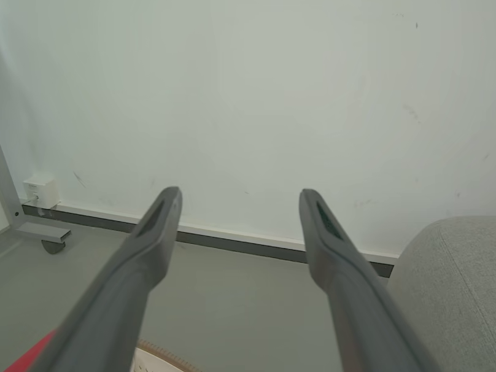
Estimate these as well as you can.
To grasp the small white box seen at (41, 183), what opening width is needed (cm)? Probably around 9 centimeters.
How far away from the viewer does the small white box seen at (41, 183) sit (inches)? Its depth is about 37 inches.
